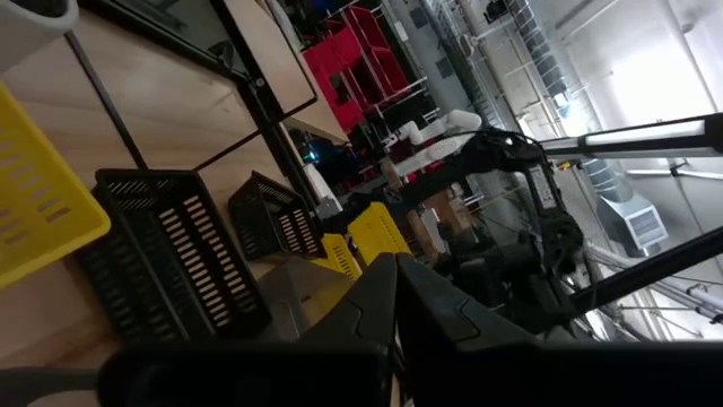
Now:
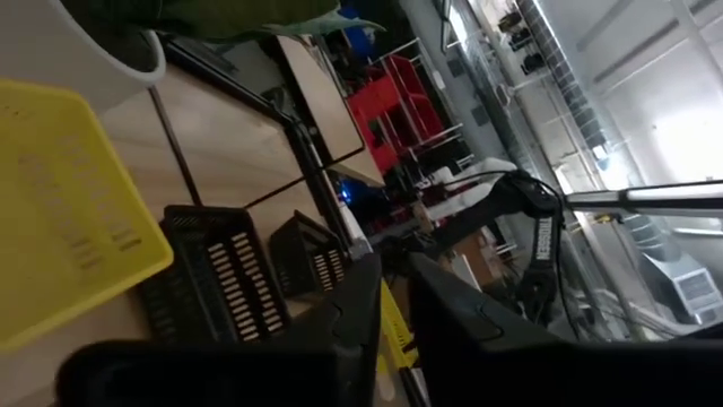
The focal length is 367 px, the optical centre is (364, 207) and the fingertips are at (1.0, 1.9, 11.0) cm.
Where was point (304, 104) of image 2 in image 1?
[249, 54]
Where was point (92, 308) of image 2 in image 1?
[20, 280]
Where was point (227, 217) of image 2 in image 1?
[173, 180]
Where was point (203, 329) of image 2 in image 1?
[155, 296]
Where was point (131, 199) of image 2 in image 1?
[54, 166]
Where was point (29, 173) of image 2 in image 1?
out of view
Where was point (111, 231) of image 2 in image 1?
[34, 201]
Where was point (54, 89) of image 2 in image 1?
out of view
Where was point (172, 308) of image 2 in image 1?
[119, 278]
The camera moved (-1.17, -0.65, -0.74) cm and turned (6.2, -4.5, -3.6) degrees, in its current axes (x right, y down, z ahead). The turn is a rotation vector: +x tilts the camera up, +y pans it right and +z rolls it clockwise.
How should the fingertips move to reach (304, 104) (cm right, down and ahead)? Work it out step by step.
Match in image 1: (249, 54)
Lens distortion: small, but the parallax is too slight for a reliable depth
Depth by eye ~ 34.4 cm
Right of the camera = (x - centre x) * depth / focal length = (304 - 364) * 34.4 / 367 = -5.6 cm
Down from the camera = (y - centre y) * depth / focal length = (104 - 207) * 34.4 / 367 = -9.7 cm
Offset = (right, down, depth) - fingertips = (-5.6, -9.7, 34.4) - (1.0, 1.9, 11.0) = (-6.6, -11.6, 23.4) cm
Between the fingers? no
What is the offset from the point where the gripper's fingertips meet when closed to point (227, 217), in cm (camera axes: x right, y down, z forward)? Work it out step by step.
Match in image 1: (173, 180)
Lens distortion: small
With the camera's turn undone = (173, 180) rotated by (-6.2, 4.5, 3.6) degrees = (210, 209)
Disparity in x = 210 - 227 = -17 px
Pixels from centre = 210 - 364 = -154 px
Depth = (focal length * move right - pixels from centre * move ahead) / disparity = (367 * (-1.17) - (-154) * (-0.74)) / (-17) = (-429.39 - 113.96) / (-17) = -543.35 / (-17) = 32.0 cm
Right of the camera = (x - centre x) * depth / focal length = (227 - 364) * 32.0 / 367 = -11.9 cm
Down from the camera = (y - centre y) * depth / focal length = (217 - 207) * 32.0 / 367 = 0.9 cm
Offset = (right, down, depth) - fingertips = (-11.9, 0.9, 32.0) - (1.0, 1.9, 11.0) = (-12.9, -1.0, 21.0) cm
Between the fingers? no
